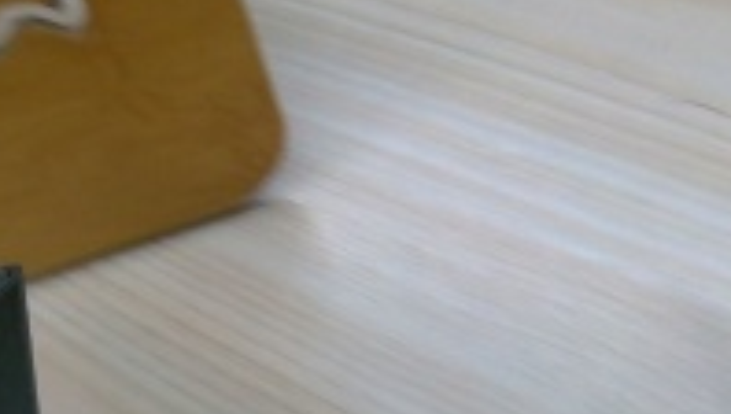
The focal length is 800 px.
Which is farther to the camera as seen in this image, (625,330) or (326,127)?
(326,127)

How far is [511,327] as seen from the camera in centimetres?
12.3

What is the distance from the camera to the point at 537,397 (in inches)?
4.56

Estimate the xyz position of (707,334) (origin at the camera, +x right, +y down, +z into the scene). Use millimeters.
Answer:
(50, 19, 119)

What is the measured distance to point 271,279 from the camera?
0.437ft

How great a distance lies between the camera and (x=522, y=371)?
0.118 m

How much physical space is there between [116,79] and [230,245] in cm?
3.5

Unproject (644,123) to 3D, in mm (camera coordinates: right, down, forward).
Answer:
(49, -14, 143)

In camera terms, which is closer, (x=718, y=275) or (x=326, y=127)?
(x=718, y=275)

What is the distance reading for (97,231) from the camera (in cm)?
13.4

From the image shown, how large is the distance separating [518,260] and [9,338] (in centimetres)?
8.0

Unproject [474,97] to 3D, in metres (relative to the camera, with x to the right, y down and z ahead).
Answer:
(0.020, -0.020, 0.151)

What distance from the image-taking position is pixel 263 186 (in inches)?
5.70

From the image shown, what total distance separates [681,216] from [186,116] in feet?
0.264

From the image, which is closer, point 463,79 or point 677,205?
point 677,205

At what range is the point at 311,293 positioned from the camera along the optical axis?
0.427 ft

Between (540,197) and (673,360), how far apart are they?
34 millimetres

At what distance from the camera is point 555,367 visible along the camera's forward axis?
118 mm

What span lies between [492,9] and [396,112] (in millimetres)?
33

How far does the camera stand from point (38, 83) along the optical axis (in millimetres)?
114

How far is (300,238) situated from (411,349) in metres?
0.028
